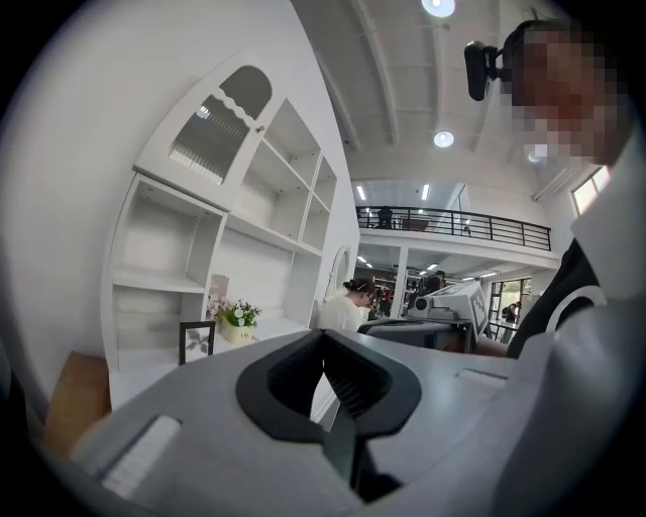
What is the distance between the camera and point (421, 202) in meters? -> 4.69 m.
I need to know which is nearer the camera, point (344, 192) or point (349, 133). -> Point (344, 192).
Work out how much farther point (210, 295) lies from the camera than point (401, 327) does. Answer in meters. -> 0.44 m.
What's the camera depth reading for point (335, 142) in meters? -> 1.59 m.
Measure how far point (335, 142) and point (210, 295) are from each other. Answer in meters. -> 1.96 m.
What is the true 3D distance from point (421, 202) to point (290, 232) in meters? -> 5.63 m.
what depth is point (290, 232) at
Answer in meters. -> 0.82 m.
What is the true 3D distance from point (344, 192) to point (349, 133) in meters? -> 3.60 m.
